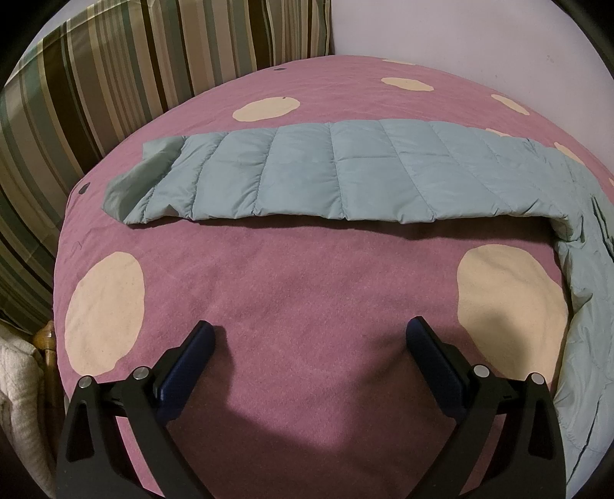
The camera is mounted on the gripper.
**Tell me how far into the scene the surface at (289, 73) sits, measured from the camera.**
46.5 cm

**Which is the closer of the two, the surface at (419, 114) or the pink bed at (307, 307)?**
the pink bed at (307, 307)

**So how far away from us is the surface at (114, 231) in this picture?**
16.5 cm

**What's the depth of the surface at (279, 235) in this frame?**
14.0 cm

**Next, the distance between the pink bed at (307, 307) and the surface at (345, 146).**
13.5 cm

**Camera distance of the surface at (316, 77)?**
40.4 cm

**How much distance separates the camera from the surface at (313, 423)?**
7.8 cm

